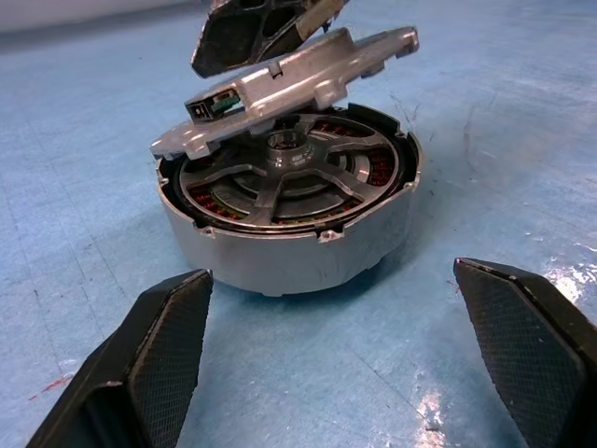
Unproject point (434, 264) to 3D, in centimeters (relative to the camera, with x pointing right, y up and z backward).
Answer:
(5.0, -1.4, -13.4)

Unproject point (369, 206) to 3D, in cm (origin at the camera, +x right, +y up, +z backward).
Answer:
(2.2, 0.6, -11.3)

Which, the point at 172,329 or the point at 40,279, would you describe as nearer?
the point at 172,329

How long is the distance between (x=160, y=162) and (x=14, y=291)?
0.237ft

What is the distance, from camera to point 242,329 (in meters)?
0.117

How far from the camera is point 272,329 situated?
0.117 metres

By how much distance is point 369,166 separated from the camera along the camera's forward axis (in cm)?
13.1

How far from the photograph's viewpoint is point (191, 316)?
0.302 ft

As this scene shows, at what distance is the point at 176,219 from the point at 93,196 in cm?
8.9

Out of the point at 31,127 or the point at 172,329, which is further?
the point at 31,127

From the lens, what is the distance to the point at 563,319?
6.6cm

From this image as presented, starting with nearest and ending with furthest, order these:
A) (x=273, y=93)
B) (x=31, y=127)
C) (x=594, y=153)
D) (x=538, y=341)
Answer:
(x=538, y=341) < (x=273, y=93) < (x=594, y=153) < (x=31, y=127)

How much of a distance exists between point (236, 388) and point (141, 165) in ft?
0.443

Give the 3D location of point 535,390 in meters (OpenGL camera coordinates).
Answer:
(0.046, -0.032, -0.070)

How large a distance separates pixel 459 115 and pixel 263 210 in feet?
0.523

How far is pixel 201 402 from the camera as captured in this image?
0.331 feet

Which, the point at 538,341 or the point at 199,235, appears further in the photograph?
the point at 199,235

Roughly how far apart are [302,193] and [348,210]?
0.018m

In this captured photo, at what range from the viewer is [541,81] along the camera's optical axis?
0.245m

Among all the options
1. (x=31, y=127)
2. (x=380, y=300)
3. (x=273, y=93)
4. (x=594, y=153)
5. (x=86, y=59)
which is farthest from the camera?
(x=86, y=59)

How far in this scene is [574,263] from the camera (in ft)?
0.432

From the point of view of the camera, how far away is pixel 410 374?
0.105 metres

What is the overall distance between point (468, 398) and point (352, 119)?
0.107 meters
